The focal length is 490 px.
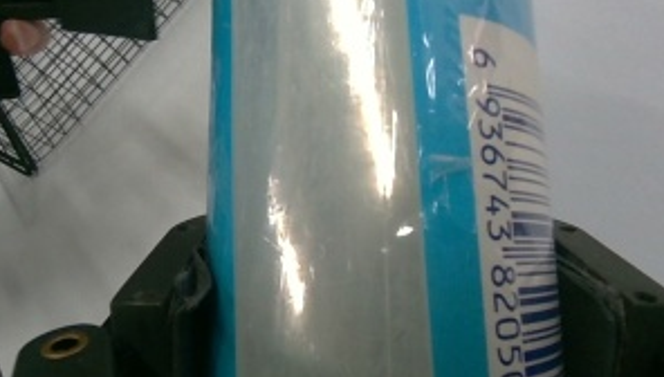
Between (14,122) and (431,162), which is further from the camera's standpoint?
(14,122)

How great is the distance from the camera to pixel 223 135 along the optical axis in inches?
3.00

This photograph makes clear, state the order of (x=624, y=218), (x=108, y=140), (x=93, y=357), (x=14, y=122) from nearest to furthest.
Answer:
(x=93, y=357)
(x=624, y=218)
(x=108, y=140)
(x=14, y=122)

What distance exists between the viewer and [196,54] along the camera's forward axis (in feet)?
0.982

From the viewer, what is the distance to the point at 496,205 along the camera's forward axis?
0.069 metres

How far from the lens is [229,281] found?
7.2 centimetres

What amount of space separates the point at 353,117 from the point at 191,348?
0.041 m

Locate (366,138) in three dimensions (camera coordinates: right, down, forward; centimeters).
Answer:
(0.5, -0.7, 6.8)

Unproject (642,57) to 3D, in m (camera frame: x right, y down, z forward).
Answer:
(0.113, -0.048, 0.181)

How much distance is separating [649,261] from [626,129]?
4.9cm

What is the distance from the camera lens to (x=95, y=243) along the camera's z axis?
0.268 metres

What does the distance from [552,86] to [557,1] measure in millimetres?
42

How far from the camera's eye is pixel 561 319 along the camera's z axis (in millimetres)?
78

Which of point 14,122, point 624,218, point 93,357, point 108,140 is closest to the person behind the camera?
point 93,357

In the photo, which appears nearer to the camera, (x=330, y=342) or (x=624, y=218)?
(x=330, y=342)

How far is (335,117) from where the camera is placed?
0.069m

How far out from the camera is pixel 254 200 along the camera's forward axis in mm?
71

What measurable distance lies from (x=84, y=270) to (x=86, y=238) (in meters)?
0.019

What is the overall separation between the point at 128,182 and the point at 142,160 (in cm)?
1.5

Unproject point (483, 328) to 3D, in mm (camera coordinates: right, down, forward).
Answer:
(20, 19, 64)

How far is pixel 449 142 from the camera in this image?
0.223ft

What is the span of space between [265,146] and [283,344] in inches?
1.10
